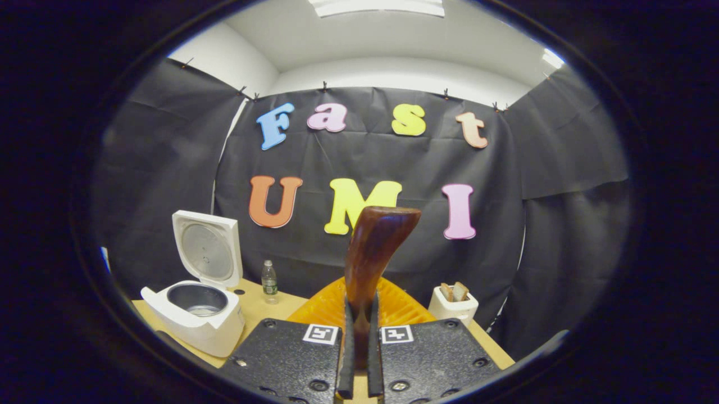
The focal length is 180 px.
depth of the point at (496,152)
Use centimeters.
81.3 cm
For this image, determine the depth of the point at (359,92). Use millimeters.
959 mm
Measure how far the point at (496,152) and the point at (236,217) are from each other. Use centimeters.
155.8 cm
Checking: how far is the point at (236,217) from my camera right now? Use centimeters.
79.7 cm
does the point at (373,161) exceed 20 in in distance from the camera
yes
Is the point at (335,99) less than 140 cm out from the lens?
yes
